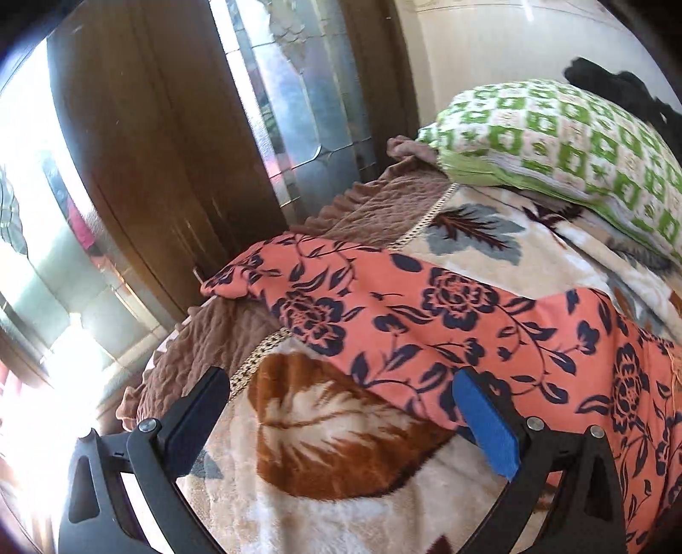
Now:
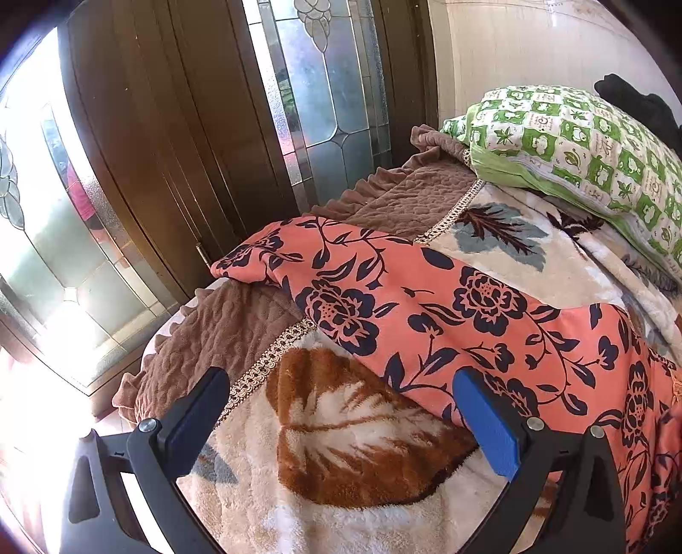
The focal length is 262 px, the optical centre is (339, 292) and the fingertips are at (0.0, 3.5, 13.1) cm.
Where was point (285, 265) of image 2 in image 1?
[263, 280]
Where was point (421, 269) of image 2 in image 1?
[390, 274]
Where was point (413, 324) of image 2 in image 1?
[378, 324]
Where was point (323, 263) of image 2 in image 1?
[299, 276]
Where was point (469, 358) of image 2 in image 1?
[436, 353]
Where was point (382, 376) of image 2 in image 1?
[348, 374]
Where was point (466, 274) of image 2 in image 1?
[435, 274]
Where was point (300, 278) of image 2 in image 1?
[276, 291]
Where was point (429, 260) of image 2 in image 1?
[397, 265]
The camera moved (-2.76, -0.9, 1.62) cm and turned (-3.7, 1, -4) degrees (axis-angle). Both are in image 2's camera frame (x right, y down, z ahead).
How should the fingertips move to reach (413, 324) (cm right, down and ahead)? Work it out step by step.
Match in image 1: (378, 324)
Lens distortion: small
With the camera's turn undone = (378, 324) rotated by (3.7, -1, 4) degrees = (371, 309)
Parallax in x = 371 - 413 = -42 px
Pixels from centre = 371 - 339 = 32 px
Depth = (focal length * move right - pixels from centre * move ahead) / parallax = (262 * (-2.76) - 32 * 1.62) / (-42) = (-723.12 - 51.84) / (-42) = -774.96 / (-42) = 18.5 cm
Right of the camera: about 5.4 cm
Down from the camera: about 2.3 cm
Offset = (right, down, depth) - fingertips = (5.4, 2.3, 18.5) - (0.0, 3.5, 13.1) = (5.4, -1.2, 5.4) cm
Would closing now pinch that exact spot? no
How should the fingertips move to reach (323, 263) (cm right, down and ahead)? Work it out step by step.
Match in image 1: (299, 276)
Lens distortion: small
With the camera's turn undone = (299, 276) rotated by (3.7, -1, 4) degrees = (296, 256)
Parallax in x = 296 - 323 = -27 px
Pixels from centre = 296 - 339 = -43 px
Depth = (focal length * move right - pixels from centre * move ahead) / parallax = (262 * (-2.76) - (-43) * 1.62) / (-27) = (-723.12 - (-69.66)) / (-27) = -653.46 / (-27) = 24.2 cm
Right of the camera = (x - centre x) * depth / focal length = (323 - 339) * 24.2 / 262 = -1.5 cm
Down from the camera = (y - centre y) * depth / focal length = (263 - 292) * 24.2 / 262 = -2.7 cm
Offset = (right, down, depth) - fingertips = (-1.5, -2.7, 24.2) - (0.0, 3.5, 13.1) = (-1.5, -6.2, 11.1) cm
Would closing now pinch that exact spot? no
